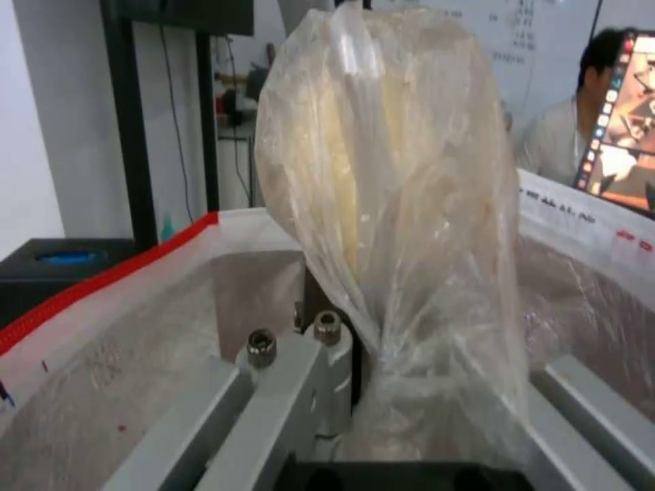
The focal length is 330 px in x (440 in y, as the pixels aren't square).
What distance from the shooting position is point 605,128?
0.979 m

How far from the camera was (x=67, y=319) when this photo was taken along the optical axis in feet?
0.641

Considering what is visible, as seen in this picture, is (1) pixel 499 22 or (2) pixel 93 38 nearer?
(2) pixel 93 38

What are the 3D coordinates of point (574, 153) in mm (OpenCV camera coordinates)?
(1212, -355, 1620)

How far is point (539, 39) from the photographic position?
254.5 centimetres

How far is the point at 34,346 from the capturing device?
18.3 centimetres

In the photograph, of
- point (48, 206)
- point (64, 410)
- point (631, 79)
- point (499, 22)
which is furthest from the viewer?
point (499, 22)

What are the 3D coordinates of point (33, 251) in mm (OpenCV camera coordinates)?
(-561, 3, 628)

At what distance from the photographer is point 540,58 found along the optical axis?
8.487 feet

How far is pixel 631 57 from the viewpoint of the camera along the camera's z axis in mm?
940

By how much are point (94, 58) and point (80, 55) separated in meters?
0.038

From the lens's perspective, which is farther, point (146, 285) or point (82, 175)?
point (82, 175)

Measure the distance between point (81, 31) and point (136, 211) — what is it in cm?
31.1

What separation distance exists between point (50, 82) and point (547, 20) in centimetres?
307.7

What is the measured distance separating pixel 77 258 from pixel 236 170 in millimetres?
1264

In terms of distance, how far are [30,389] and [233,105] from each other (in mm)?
1882

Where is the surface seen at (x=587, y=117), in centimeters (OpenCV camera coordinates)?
(124.2, -47.2, 157.1)

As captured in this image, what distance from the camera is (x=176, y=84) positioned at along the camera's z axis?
3.768 ft

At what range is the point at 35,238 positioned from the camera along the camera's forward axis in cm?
66.5

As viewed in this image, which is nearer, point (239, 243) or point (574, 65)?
point (239, 243)

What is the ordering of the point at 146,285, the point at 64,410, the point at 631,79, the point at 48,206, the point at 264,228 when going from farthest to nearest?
the point at 631,79 → the point at 48,206 → the point at 264,228 → the point at 146,285 → the point at 64,410

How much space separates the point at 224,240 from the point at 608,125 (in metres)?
1.185

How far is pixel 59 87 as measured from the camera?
0.676m
